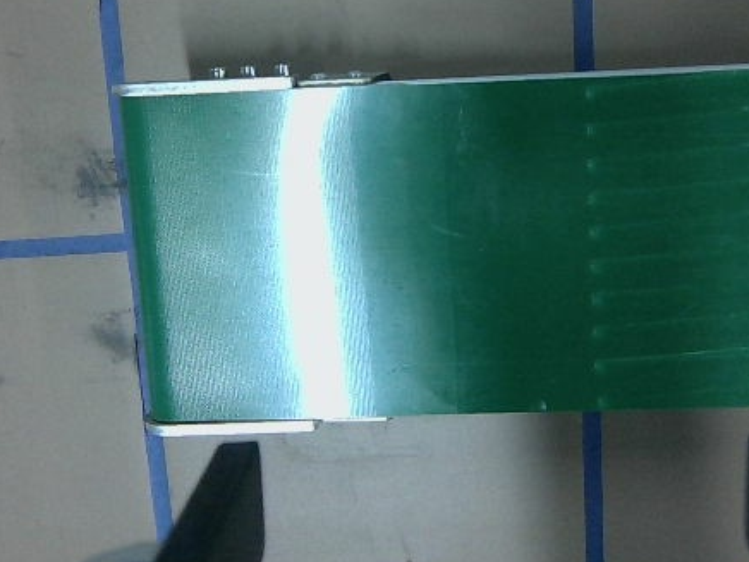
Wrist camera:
the green conveyor belt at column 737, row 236 fingertip range: 22.2 centimeters
